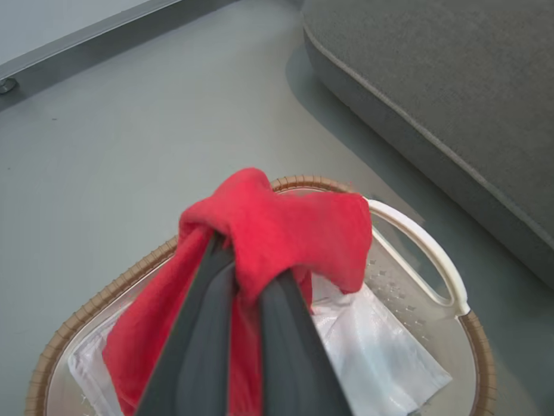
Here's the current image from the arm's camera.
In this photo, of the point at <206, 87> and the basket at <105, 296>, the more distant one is the point at <206, 87>.
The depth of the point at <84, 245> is 0.339 meters.
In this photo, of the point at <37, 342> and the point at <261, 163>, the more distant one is the point at <261, 163>.
